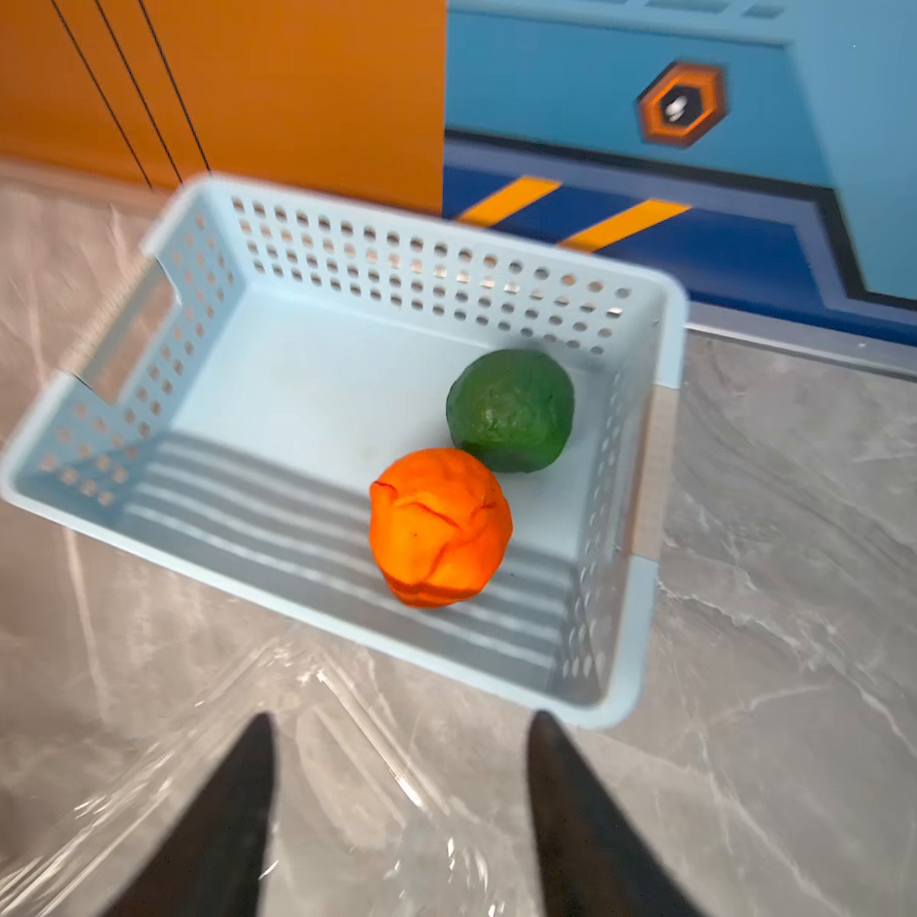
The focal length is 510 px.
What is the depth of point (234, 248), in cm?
35.2
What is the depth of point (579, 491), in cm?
30.3
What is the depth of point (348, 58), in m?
0.315
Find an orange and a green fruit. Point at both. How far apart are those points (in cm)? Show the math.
Orange: at (439, 507), depth ≈ 23.5 cm
Green fruit: at (510, 399), depth ≈ 26.9 cm
Gap in the image plane ≈ 6.3 cm
Depth gap = 26.9 − 23.5 = 3.4 cm
Distance = √(gap in the image plane² + depth gap²) = √(6.3² + 3.4²) = 7.2 cm
